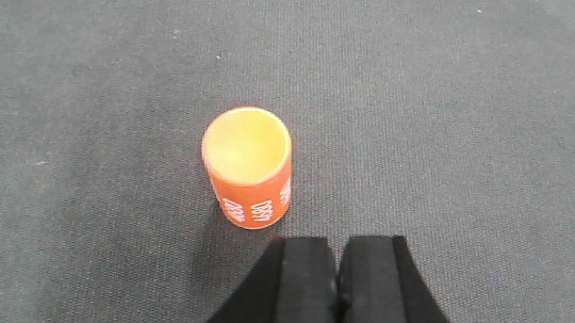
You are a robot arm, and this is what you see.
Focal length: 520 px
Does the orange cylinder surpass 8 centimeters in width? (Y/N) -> N
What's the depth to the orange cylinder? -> It's roughly 27.0 centimeters from the lens.
